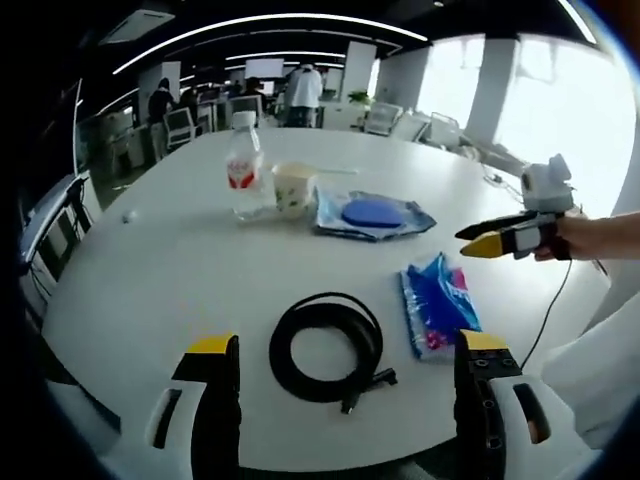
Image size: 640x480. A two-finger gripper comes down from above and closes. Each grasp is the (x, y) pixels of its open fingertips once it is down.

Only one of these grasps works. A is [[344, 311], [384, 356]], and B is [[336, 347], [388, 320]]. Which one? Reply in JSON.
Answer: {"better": "B", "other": "too_narrow"}

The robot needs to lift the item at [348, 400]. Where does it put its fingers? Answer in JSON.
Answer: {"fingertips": [[343, 355], [400, 365]]}

